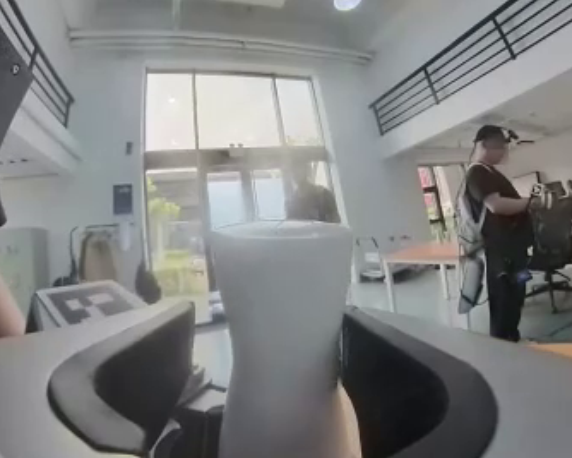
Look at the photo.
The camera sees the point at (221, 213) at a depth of 5.66 meters.
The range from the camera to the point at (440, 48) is 4.44 meters.
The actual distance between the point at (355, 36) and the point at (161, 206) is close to 7.46 meters.
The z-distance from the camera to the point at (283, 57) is 5.98 meters.
